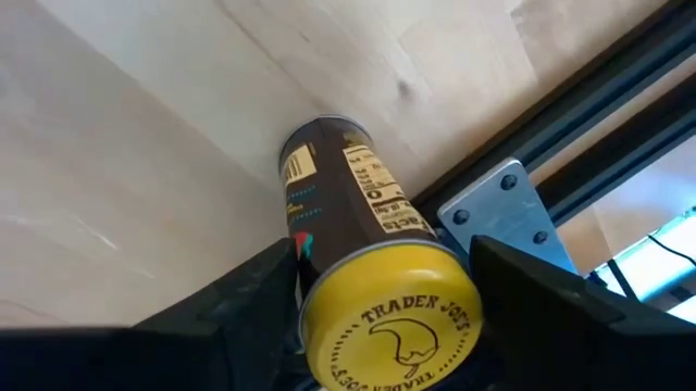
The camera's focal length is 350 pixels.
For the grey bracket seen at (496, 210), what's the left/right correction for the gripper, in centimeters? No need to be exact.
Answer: 7 to the right
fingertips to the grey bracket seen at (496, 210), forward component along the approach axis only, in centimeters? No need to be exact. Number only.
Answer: 8
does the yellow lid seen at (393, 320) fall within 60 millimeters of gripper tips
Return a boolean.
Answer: true
